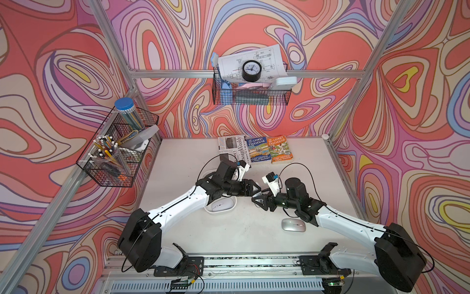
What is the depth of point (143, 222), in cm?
46.3
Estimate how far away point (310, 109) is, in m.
1.112
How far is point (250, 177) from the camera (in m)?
1.035
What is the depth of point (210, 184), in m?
0.601
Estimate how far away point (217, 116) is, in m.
1.142
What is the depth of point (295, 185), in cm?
64.1
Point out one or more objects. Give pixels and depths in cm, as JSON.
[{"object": "orange treehouse book", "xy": [279, 152], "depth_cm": 111.5}, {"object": "blue treehouse book", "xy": [258, 148], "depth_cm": 113.9}, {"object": "blue lid pencil jar", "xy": [133, 118], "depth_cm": 74.9}]
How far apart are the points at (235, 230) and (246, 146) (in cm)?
50.0
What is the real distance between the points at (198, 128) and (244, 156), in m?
0.378
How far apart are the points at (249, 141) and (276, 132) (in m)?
0.206
